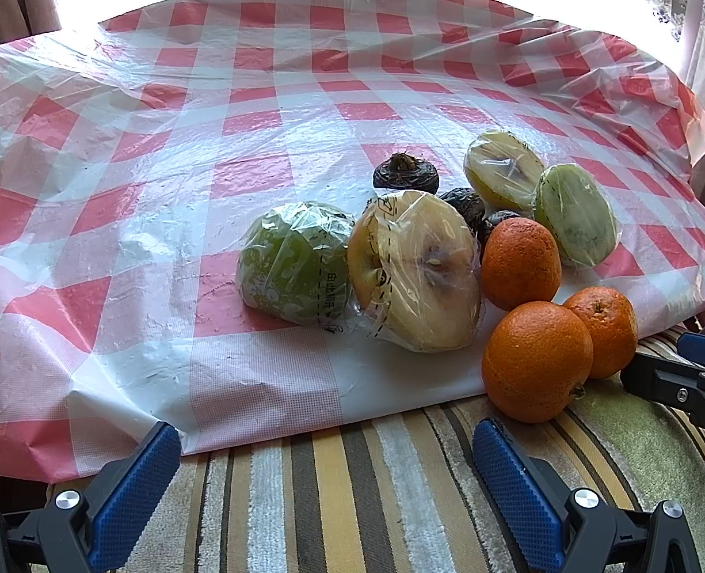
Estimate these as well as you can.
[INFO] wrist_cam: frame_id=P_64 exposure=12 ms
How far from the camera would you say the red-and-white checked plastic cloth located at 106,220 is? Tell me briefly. Roughly 20.4 cm from the viewpoint.
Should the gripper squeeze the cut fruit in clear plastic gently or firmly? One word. Gently
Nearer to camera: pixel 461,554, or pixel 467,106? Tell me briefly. Pixel 461,554 is closer to the camera.
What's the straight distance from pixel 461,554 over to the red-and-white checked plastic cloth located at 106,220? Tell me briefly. About 27.4 cm, straight-line.
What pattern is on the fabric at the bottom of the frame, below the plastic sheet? Stripes in brown, tan and grey
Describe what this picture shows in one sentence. Orange citrus fruits, plastic-wrapped cut produce and some dark wrinkled fruits sit on a checked plastic cloth over striped fabric, with blue-padded gripper fingers at the edges.
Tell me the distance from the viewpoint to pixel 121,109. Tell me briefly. 29.7 cm, roughly.
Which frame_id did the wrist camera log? The logged frame_id is P_64.
